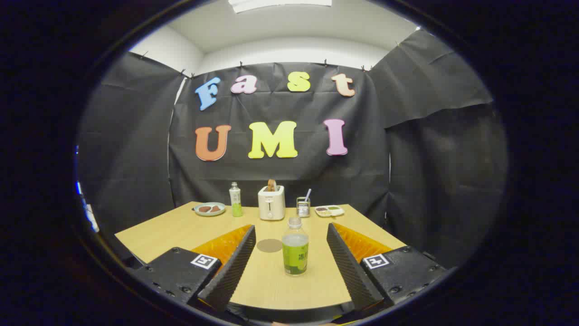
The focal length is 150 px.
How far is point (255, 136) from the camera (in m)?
0.975
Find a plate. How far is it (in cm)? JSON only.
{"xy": [209, 209], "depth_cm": 71.1}
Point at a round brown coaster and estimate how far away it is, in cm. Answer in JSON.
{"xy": [269, 246], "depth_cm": 42.6}
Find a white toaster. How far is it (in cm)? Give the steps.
Position in the image: (271, 203)
Endpoints: (258, 203), (284, 202)
Size in the image = √((284 - 258)² + (203 - 202)²) = 26 px
Real size ≈ 12.6 cm
Depth = focal length · real size / size in the image = 150 · 12.6 / 26 = 72.7 cm
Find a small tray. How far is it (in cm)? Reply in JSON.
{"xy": [329, 211], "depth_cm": 72.5}
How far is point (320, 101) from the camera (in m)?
1.005
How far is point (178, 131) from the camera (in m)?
0.927
